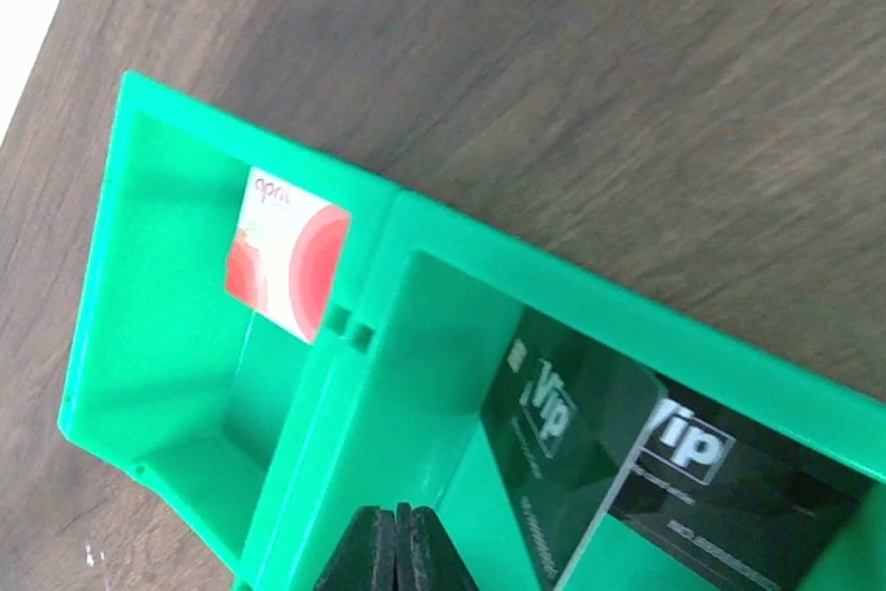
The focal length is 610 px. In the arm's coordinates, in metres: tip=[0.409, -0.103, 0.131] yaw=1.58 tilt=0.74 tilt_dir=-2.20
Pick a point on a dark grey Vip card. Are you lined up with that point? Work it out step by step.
Dark grey Vip card: at (566, 408)
Spot straight below the gripper: (550, 461)
Offset right in the picture ≈ 0.001 m
Offset up in the picture ≈ 0.012 m
Picture right, in the arm's axes = (cos(yaw), sin(yaw)) = (cos(1.58), sin(1.58)) = (-0.009, 1.000)
Picture up, in the arm's axes = (-sin(yaw), cos(yaw)) = (-1.000, -0.009)
Move = offset right · picture right + offset up · picture up = 0.001 · (-0.009, 1.000) + 0.012 · (-1.000, -0.009) = (-0.012, 0.001) m
Goal = tip + move = (0.409, -0.103) + (-0.012, 0.001) = (0.397, -0.102) m
Length of the move = √((-0.012)² + 0.001²) = 0.012 m
Lined up (within 0.02 m)? 0.012 < 0.02, so yes
